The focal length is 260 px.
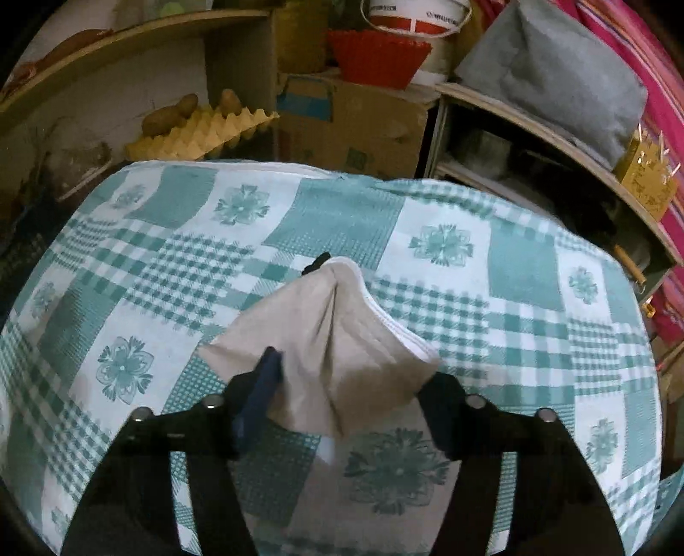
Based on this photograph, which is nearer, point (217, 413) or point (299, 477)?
point (217, 413)

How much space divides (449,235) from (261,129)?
1.588 feet

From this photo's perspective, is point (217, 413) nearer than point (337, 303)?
Yes

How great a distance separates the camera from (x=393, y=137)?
0.419m

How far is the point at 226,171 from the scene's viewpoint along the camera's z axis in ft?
0.690

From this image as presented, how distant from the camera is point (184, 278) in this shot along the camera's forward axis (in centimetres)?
14.9

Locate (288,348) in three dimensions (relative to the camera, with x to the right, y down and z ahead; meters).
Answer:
(-0.022, 0.028, 0.104)

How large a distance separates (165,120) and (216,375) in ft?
1.963

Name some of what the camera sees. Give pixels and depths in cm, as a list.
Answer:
- beige face mask (329, 337): 10.7 cm

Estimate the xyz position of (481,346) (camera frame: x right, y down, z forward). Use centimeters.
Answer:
(8.0, 3.8, 13.5)

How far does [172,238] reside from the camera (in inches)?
6.70

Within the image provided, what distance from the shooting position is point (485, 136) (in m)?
0.494

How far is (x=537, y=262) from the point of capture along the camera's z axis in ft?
0.585

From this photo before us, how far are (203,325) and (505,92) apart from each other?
76.8cm

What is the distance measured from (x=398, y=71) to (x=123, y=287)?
0.582 meters

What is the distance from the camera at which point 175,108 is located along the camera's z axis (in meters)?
0.420

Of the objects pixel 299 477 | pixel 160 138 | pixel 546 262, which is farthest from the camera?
pixel 160 138

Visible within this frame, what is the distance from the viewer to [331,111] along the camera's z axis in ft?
1.483
